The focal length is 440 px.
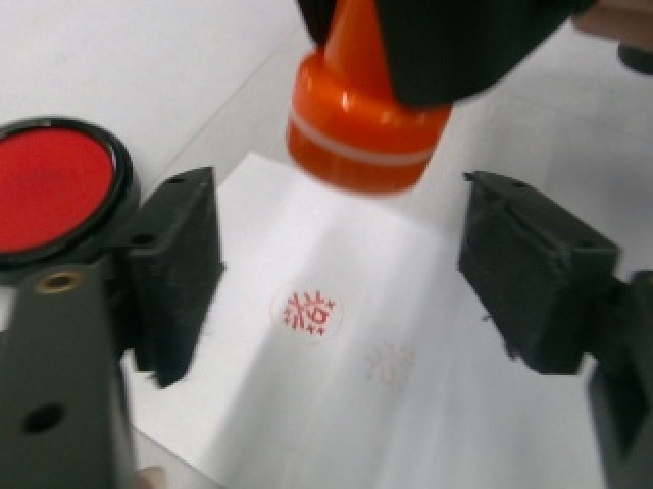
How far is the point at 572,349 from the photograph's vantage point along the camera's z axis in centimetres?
7.5

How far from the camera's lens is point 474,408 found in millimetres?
131

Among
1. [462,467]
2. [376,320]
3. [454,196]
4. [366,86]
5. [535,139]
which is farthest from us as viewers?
[535,139]

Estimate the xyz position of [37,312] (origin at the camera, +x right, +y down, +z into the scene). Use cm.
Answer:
(-4.1, 1.0, 6.1)

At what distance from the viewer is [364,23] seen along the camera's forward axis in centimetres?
5.9

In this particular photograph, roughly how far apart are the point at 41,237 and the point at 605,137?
0.23 metres

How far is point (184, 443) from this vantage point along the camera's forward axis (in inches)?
4.73

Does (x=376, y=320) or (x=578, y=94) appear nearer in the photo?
(x=376, y=320)

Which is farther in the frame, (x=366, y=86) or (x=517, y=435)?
(x=517, y=435)

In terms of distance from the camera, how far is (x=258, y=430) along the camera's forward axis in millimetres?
123

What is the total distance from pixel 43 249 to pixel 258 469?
94 millimetres

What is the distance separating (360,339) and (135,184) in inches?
3.86

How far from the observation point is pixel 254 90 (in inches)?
7.99

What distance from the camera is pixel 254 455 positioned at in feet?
0.39

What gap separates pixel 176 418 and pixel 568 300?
0.10 m

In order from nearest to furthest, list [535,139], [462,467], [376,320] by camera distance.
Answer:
[462,467]
[376,320]
[535,139]

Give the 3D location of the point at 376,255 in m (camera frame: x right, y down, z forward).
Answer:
(0.018, 0.004, 0.158)

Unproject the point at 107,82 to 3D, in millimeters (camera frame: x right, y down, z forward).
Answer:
(-102, -75, 200)

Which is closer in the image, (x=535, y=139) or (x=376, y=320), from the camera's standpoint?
(x=376, y=320)

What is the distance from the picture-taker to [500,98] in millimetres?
211

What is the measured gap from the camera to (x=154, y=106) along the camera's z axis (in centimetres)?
19.3

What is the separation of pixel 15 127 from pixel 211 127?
0.241 feet

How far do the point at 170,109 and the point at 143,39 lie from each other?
5.6 centimetres
